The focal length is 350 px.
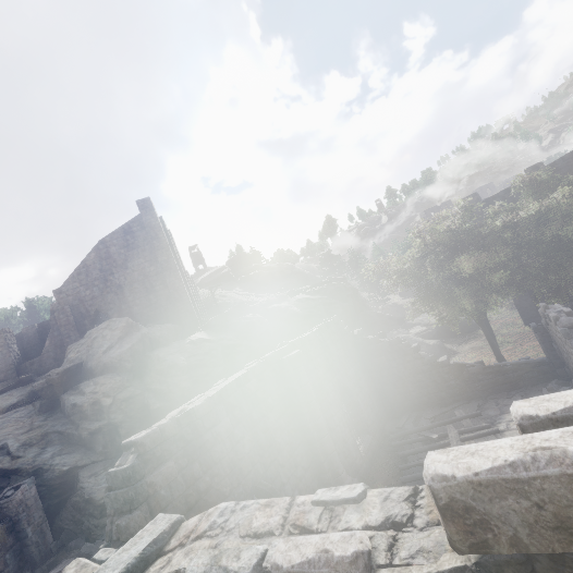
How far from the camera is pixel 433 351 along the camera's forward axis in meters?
30.8

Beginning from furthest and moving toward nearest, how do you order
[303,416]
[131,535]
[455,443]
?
1. [455,443]
2. [303,416]
3. [131,535]

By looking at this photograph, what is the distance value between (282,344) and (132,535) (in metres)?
8.60

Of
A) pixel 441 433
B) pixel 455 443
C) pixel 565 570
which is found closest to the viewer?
pixel 565 570

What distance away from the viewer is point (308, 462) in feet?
41.5

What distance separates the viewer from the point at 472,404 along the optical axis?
18705 mm

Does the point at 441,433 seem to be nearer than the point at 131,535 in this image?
No

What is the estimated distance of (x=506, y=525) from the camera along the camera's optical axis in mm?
1609

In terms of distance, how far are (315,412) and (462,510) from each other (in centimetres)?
1221

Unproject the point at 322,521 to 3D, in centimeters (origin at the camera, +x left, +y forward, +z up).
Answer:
(-25, 251, -165)

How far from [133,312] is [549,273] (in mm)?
30487

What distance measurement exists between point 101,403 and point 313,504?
20.5 m

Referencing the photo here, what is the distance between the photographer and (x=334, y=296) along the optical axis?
1322 inches

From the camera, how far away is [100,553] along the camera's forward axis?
3.96 metres

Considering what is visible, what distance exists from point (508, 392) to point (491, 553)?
67.1 feet

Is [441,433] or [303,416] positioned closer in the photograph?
[303,416]

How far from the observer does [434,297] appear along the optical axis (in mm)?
25097

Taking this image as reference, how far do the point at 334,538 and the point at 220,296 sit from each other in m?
55.1

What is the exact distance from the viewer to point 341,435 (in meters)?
15.5

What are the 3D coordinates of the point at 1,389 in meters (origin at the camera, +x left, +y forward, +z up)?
(20.97, 24.45, -7.60)

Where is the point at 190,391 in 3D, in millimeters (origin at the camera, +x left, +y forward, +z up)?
(5927, 21002, -6413)

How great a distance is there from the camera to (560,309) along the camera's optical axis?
48.6 ft

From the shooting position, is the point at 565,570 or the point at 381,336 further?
the point at 381,336
